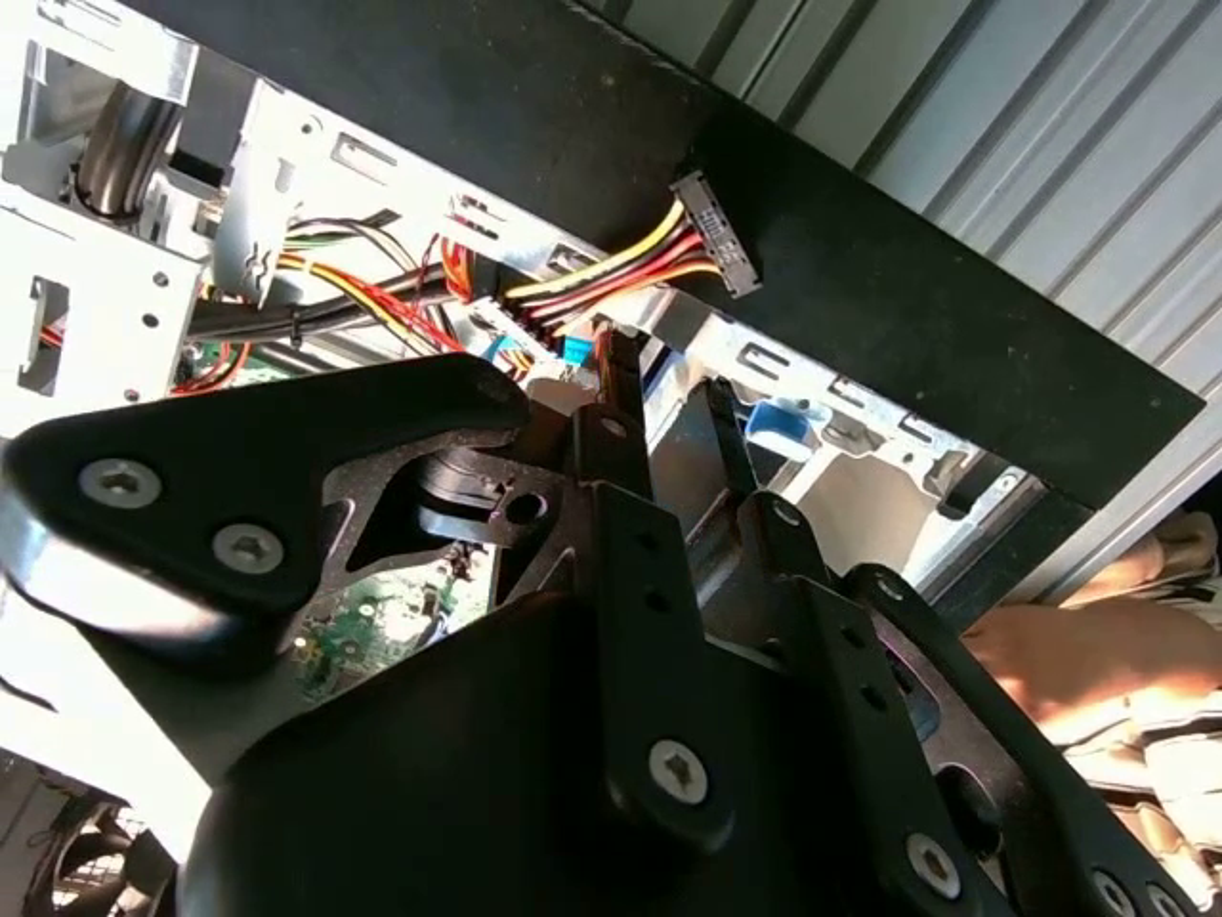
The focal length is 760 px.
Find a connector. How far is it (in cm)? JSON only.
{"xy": [694, 191], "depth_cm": 12.7}
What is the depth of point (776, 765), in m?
0.078
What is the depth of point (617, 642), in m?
0.075
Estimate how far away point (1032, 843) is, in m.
0.087
